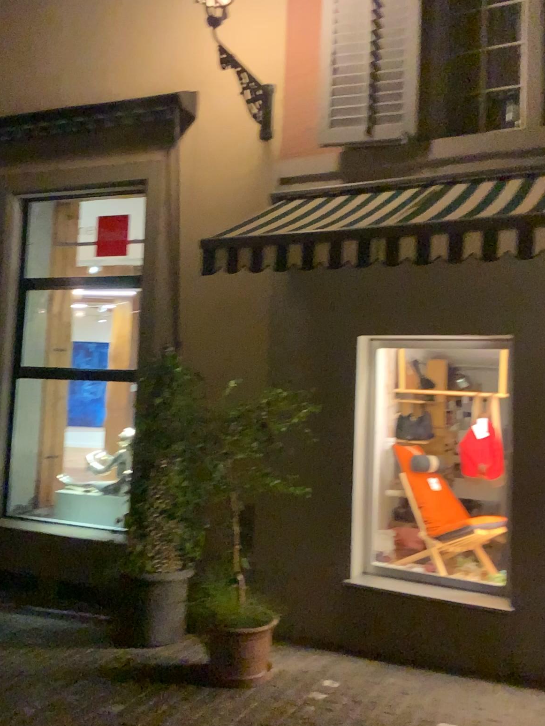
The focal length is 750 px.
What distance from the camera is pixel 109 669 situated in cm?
470

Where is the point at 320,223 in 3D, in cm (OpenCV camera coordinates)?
(28, -81, 431)

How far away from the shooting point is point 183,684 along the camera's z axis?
4.55 metres

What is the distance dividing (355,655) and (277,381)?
193 cm

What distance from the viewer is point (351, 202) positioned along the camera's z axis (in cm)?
469

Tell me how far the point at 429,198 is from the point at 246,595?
2.78m

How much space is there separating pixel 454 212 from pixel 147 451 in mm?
2372

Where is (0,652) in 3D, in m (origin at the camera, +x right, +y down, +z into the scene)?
(-1.79, 1.90, 4.94)

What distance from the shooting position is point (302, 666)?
487cm

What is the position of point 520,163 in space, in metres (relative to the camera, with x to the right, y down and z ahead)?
(1.62, -1.30, 4.88)

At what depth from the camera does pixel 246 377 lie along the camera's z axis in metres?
4.73

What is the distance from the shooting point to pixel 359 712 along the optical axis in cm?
424

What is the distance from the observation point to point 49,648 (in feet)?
16.4

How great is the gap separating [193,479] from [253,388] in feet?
2.23

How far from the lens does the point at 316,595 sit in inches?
199

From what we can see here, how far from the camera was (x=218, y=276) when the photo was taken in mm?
4658

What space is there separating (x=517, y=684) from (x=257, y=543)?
1814 mm
